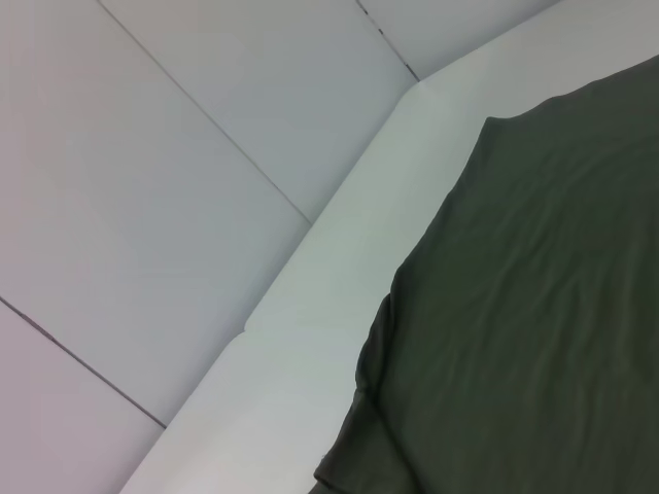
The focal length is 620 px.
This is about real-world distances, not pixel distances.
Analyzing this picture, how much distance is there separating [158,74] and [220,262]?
0.283 metres

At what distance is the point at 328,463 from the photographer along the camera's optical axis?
43.6 centimetres

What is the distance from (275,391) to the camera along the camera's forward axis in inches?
26.34

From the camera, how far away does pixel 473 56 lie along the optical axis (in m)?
1.052

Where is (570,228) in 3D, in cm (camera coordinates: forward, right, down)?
(49.9, 18.7, -1.7)

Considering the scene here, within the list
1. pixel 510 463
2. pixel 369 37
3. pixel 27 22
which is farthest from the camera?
pixel 369 37

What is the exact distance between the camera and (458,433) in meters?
0.418

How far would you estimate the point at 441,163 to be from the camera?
807 mm

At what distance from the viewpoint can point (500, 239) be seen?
55.8cm

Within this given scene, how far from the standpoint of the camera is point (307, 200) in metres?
1.028

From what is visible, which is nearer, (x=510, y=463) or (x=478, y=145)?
(x=510, y=463)

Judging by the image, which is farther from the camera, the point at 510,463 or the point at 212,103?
the point at 212,103

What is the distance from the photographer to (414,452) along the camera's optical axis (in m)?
0.435

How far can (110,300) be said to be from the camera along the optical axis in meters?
0.825

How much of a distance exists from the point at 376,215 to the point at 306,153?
253 millimetres

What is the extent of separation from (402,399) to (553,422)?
141mm

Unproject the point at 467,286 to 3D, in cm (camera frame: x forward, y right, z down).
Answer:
(54.2, 11.5, 3.2)

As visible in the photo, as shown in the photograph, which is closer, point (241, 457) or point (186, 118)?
point (241, 457)

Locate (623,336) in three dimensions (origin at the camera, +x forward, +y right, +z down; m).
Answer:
(0.383, 0.175, 0.052)

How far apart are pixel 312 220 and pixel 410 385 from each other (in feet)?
1.853

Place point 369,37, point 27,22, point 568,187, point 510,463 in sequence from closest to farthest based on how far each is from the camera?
point 510,463 < point 568,187 < point 27,22 < point 369,37

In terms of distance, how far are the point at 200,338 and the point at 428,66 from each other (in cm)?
64.8

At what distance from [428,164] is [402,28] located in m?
0.400
